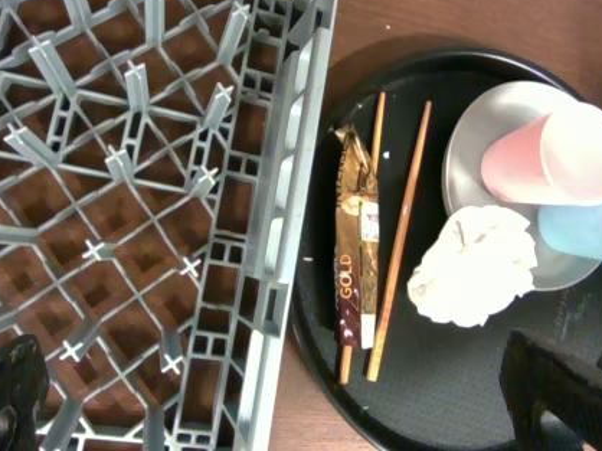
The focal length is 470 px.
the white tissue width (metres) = 0.08
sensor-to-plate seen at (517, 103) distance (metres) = 0.42
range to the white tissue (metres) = 0.35
